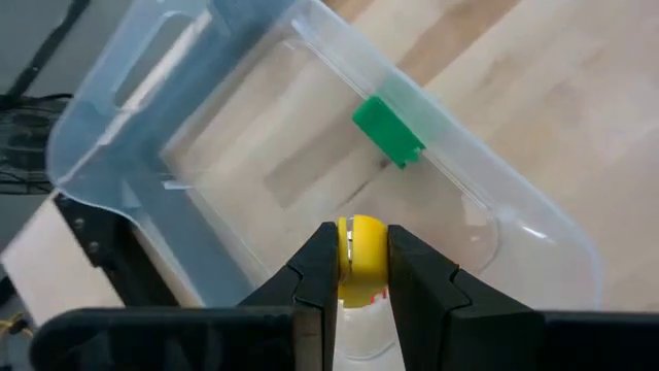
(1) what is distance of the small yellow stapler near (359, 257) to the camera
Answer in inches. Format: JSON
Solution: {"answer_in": 4}
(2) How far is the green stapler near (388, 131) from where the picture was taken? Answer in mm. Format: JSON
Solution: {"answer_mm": 165}
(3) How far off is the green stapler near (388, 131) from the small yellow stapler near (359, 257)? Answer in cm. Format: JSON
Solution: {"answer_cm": 9}
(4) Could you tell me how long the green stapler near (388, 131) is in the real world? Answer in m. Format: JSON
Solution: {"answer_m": 0.04}
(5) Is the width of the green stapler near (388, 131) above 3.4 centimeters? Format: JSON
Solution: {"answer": false}
